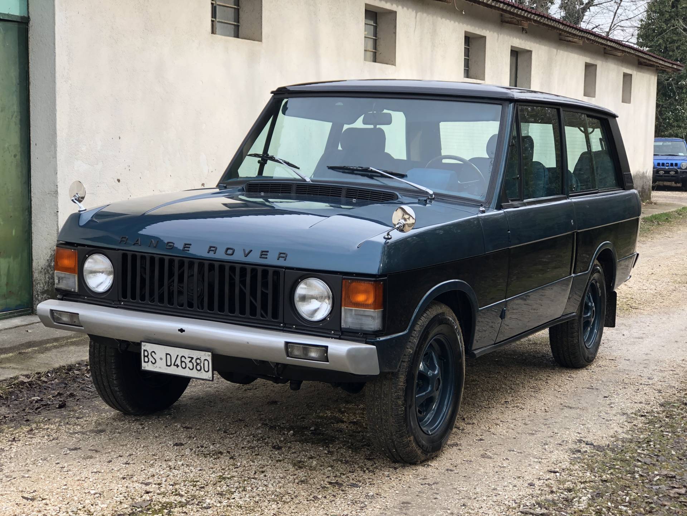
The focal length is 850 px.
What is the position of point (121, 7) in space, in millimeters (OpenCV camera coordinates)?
(-2220, -2495, 8445)

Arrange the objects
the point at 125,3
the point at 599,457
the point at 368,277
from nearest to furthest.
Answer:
1. the point at 368,277
2. the point at 599,457
3. the point at 125,3

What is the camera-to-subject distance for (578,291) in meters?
6.06

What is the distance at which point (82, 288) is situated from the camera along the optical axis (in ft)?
14.3

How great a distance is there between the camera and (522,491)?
13.3 feet

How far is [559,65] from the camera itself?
20.1 m

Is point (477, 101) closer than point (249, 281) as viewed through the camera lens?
No

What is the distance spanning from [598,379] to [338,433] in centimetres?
235

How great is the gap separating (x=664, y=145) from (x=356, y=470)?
30936 mm

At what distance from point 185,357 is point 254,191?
4.17 feet

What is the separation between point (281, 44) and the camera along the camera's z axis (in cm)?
1092

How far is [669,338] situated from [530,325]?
275 centimetres

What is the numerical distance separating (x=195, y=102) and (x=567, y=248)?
527 cm

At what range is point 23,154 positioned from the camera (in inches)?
311

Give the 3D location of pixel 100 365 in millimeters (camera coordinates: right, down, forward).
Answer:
(-1358, 599, 4727)

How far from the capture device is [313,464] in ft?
14.1

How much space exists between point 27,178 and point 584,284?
16.9 ft

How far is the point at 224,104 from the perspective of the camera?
10000mm

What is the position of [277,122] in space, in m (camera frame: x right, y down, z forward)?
(-0.42, -0.86, 5.39)

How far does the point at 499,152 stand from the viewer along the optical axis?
4.96 meters

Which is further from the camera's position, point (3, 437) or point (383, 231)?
point (3, 437)

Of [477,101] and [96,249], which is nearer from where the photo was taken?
[96,249]

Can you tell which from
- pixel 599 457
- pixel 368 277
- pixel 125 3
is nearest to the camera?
pixel 368 277
